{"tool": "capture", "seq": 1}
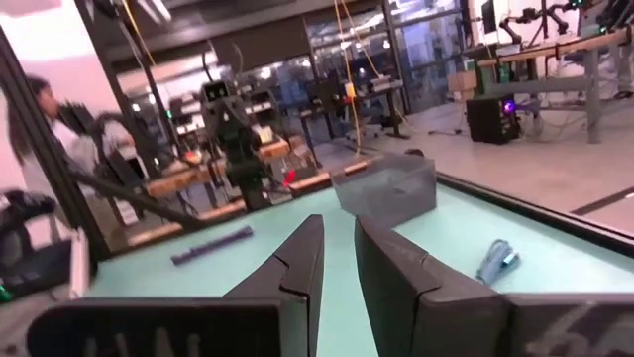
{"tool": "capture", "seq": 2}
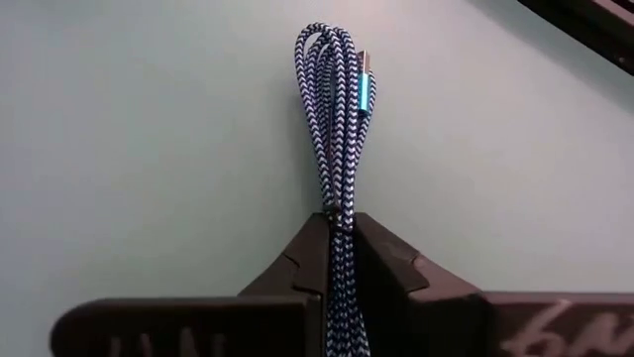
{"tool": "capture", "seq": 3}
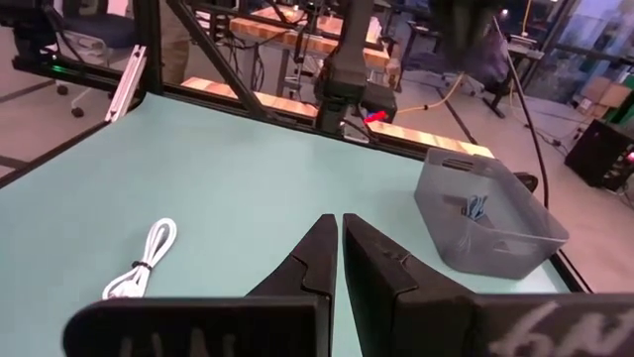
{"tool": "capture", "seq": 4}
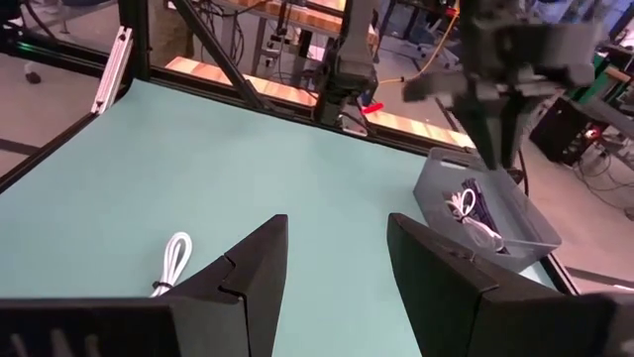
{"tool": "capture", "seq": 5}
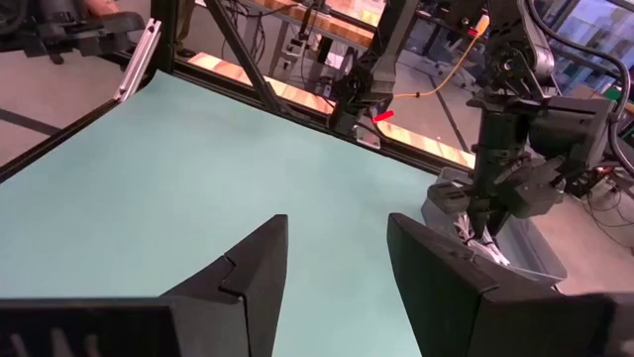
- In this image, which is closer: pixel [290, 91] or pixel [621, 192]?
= pixel [290, 91]
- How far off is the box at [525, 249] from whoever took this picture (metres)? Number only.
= 0.49
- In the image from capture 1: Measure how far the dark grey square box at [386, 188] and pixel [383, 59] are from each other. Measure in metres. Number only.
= 4.48
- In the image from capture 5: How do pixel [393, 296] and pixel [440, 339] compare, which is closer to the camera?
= pixel [440, 339]
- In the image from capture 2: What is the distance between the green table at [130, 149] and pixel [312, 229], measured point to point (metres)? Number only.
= 0.08
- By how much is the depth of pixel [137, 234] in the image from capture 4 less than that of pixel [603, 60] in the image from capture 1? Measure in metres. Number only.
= 2.29
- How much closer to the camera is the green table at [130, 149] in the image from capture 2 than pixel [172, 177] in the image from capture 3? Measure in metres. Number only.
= 0.33
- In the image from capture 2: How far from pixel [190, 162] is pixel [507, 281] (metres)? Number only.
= 0.12
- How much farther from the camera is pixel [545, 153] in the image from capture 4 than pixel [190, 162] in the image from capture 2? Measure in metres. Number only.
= 2.97
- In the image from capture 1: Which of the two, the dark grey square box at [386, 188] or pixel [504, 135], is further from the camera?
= pixel [504, 135]
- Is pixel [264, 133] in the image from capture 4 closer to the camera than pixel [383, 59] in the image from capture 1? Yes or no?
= yes
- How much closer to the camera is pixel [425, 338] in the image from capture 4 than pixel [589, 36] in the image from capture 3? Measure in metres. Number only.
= 3.91
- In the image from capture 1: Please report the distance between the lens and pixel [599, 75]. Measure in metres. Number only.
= 2.59
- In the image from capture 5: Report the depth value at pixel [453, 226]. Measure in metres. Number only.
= 0.47
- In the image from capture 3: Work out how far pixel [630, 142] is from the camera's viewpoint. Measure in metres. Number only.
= 2.57
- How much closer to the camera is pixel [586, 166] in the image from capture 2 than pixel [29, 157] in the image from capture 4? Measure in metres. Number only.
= 0.27
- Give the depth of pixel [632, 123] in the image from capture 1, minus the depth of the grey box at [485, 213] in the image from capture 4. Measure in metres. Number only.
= 2.31
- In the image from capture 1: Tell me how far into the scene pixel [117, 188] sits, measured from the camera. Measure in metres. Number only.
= 0.70
